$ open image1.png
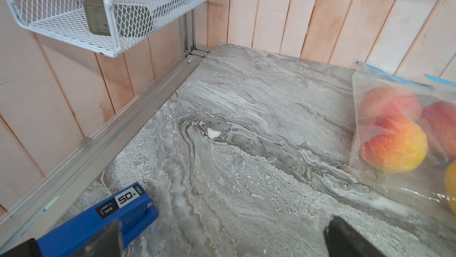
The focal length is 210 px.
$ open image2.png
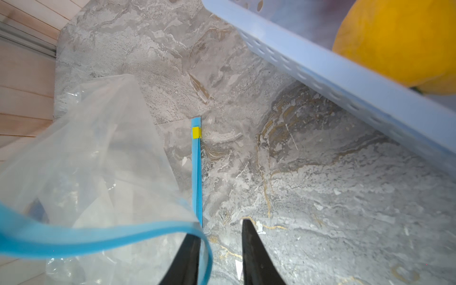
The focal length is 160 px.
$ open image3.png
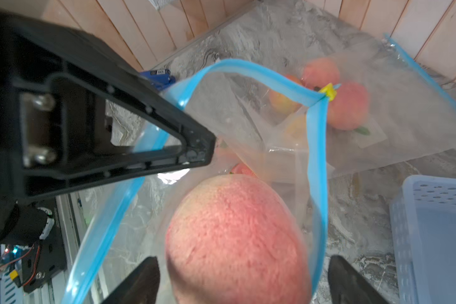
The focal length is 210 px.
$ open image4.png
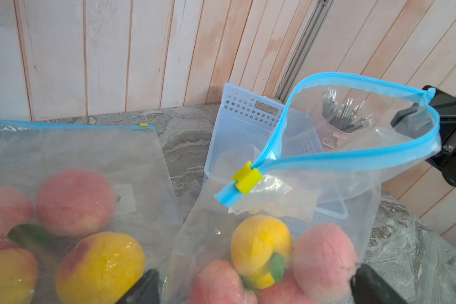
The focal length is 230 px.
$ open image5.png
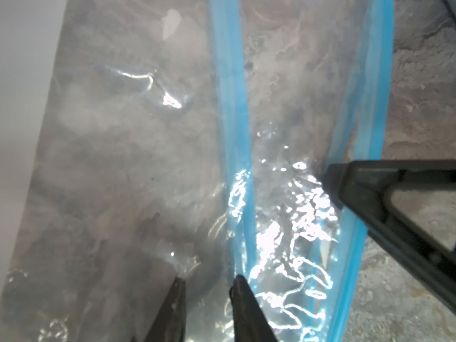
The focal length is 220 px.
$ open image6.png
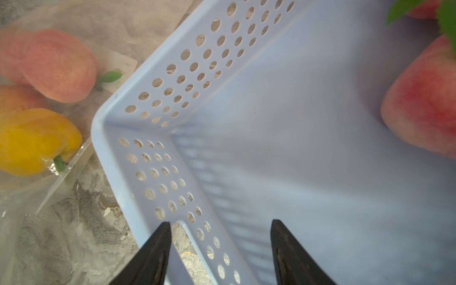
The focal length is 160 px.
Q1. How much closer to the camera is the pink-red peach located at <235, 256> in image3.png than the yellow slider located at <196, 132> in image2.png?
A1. 12.6 cm

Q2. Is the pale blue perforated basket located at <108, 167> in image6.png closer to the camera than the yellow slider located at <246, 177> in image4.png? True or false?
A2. True

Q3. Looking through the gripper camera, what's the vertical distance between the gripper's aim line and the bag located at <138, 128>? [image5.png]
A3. 5.8 cm up

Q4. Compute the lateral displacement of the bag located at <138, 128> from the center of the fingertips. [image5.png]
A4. 2.9 cm to the left

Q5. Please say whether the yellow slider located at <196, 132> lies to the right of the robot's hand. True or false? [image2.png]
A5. False

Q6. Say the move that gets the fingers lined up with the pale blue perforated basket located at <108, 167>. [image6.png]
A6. 7.4 cm to the left and 2.5 cm up

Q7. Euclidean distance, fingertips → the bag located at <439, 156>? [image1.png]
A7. 28.0 cm

